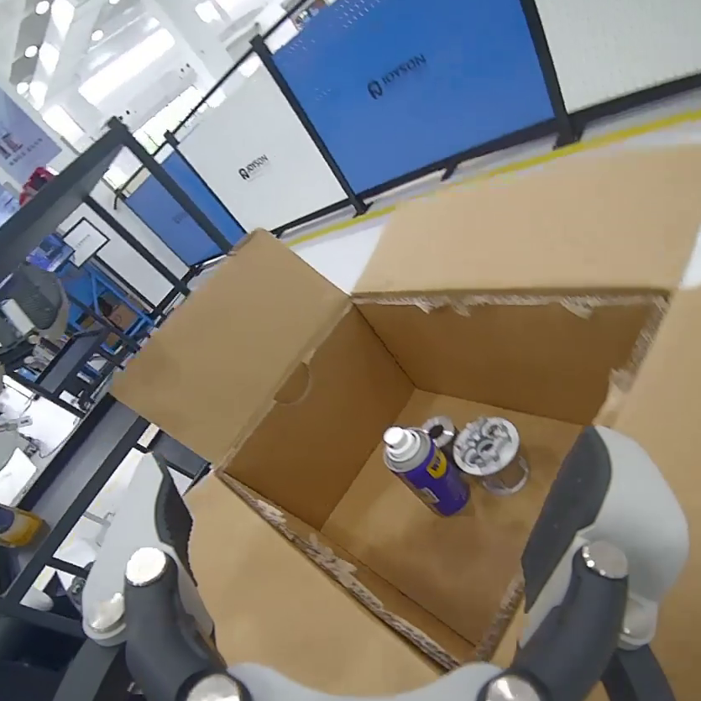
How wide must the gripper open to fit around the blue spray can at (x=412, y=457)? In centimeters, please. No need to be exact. It's about 4 cm across.
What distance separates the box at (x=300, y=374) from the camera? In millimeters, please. Around 423 mm.
